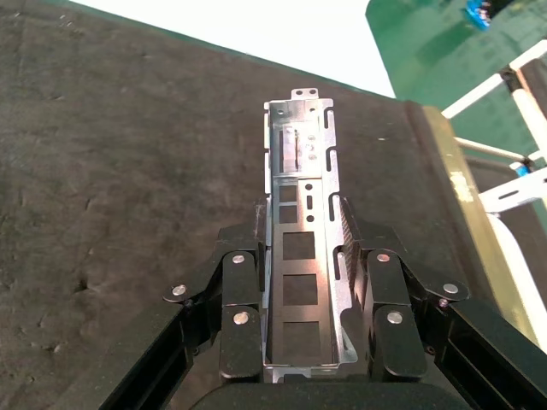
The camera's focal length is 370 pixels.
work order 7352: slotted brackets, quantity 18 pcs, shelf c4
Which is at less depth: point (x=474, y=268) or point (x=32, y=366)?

point (x=32, y=366)

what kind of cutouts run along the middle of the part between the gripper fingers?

a row of squarish holes

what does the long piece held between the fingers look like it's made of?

shiny sheet metal

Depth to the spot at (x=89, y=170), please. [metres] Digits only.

0.171

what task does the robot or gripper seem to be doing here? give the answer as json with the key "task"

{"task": "gripping a long slotted metal part above a dark work surface"}

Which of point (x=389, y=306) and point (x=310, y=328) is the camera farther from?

point (x=310, y=328)

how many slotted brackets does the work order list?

18 pcs

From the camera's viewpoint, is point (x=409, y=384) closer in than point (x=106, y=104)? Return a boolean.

True

